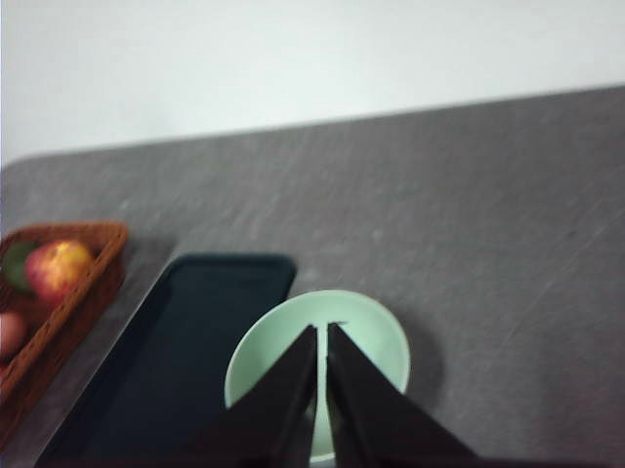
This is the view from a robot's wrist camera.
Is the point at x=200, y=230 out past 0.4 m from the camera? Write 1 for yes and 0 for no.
1

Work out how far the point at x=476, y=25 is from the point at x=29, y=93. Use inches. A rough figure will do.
31 in.

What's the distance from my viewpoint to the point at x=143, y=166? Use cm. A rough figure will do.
77 cm.

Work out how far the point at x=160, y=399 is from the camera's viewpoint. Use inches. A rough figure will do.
15 in.

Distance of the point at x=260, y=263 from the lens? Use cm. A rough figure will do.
49 cm.

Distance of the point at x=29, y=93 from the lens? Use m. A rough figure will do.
0.83 m.

